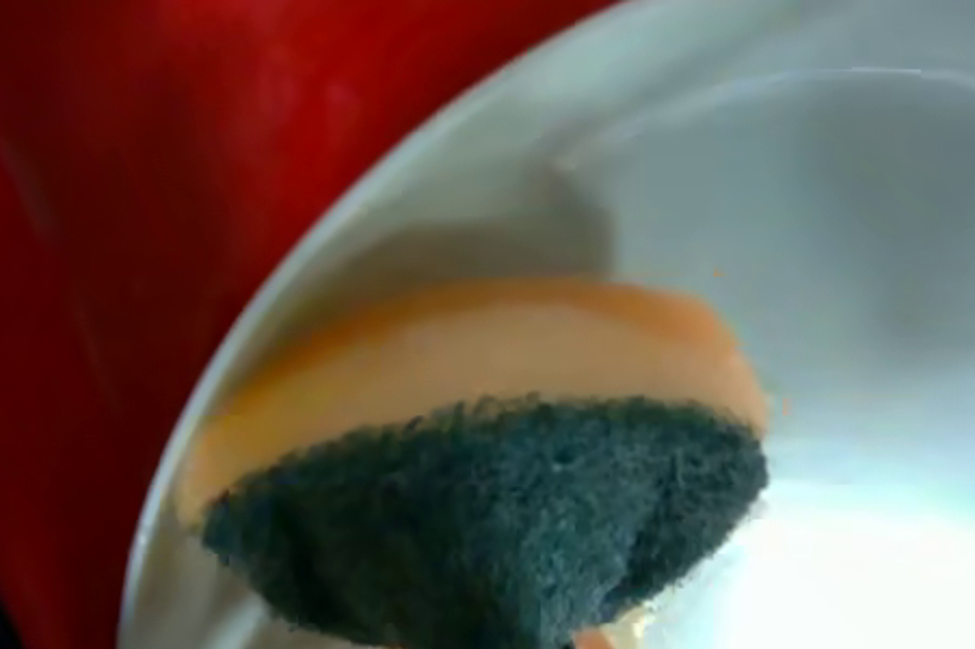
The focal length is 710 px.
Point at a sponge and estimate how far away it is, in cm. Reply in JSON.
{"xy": [478, 468], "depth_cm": 7.3}
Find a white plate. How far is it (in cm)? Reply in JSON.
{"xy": [887, 169], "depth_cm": 9.4}
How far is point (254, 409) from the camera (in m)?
0.087
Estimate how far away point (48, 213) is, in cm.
7.7
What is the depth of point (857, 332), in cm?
10.3
